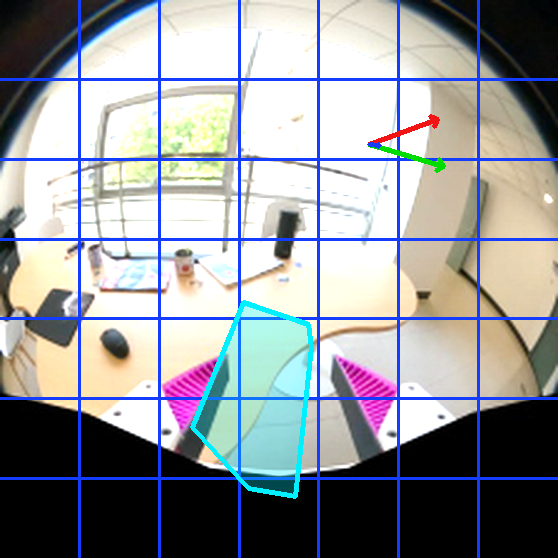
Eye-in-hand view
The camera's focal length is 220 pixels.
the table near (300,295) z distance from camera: 2.5 feet
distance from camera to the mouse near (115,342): 1.3 feet
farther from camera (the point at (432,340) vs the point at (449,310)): the point at (449,310)
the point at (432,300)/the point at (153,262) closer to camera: the point at (153,262)
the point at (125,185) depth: 5.3 feet
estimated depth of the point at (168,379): 1.3 feet
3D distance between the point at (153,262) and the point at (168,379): 1.7 feet
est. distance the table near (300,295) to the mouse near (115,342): 1.9 feet
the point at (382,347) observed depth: 5.3 feet
